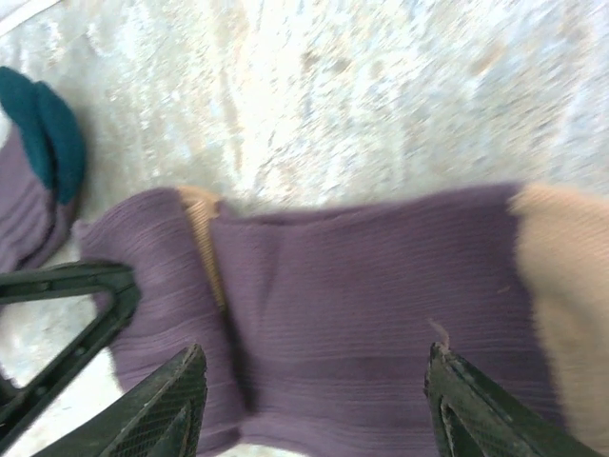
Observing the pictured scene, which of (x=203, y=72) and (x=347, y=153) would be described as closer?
(x=347, y=153)

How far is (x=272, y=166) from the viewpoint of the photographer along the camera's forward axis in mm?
145

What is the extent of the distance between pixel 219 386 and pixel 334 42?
0.129 meters

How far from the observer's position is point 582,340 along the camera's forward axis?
0.091 metres

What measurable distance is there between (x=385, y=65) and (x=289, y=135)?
42 mm

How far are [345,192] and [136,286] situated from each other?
8.4 cm

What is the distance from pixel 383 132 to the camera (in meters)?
0.125

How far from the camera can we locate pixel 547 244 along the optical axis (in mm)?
93

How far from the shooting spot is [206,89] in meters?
0.161

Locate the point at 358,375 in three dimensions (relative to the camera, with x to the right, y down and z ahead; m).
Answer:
(0.016, 0.047, 0.120)

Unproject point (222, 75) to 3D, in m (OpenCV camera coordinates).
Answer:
(-0.036, -0.065, 0.157)

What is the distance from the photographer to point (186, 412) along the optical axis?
0.272 feet

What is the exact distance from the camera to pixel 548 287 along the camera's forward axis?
9.5cm

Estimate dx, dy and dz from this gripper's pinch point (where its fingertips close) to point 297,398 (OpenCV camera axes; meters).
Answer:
(-0.006, 0.025, 0.036)

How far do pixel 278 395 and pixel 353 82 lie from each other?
0.115m

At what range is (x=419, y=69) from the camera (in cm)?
11.9

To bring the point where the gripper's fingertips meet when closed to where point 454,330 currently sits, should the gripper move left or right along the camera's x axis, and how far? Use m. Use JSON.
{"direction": "right", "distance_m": 0.040}

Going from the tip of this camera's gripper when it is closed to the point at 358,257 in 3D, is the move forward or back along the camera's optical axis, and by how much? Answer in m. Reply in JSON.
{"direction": "forward", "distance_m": 0.025}

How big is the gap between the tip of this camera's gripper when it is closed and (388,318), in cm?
3.2

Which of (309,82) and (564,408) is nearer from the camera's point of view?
(564,408)

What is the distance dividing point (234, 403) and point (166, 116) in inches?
5.02

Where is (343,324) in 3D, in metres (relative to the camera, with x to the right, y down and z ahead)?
(0.011, 0.031, 0.122)

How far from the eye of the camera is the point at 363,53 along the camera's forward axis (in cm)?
12.8

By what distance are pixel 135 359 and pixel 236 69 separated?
0.122 m

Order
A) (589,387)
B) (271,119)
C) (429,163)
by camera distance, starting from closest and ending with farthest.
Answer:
1. (589,387)
2. (429,163)
3. (271,119)

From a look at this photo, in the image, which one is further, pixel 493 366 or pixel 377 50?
pixel 377 50

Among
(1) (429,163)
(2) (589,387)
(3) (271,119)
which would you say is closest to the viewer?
(2) (589,387)
